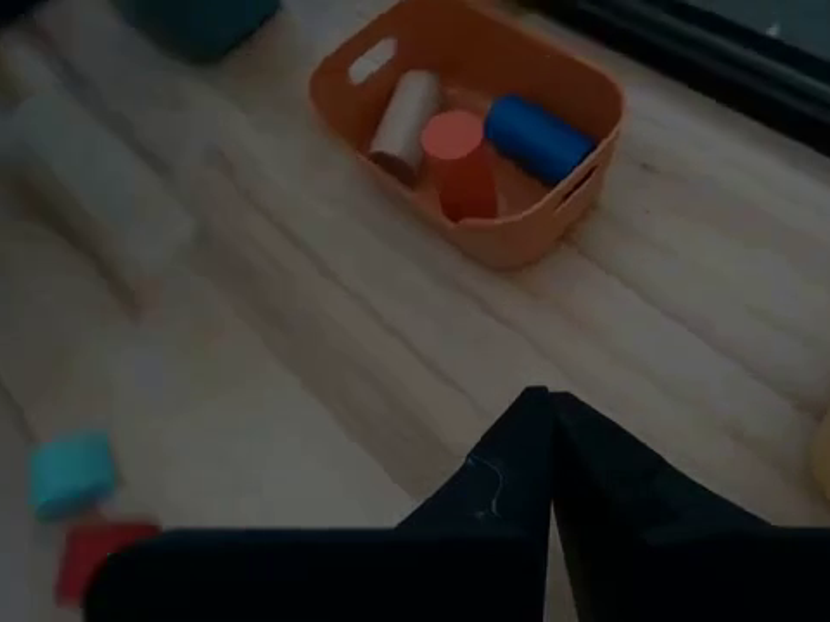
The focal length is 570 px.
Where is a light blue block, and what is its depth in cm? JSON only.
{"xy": [73, 477], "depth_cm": 26.1}
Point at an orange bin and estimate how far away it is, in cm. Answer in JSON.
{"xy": [453, 40], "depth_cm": 32.4}
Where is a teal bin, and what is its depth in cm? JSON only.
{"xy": [196, 26], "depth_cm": 37.6}
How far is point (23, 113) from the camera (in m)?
0.403
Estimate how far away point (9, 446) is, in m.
0.290
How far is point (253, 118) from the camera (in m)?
0.371
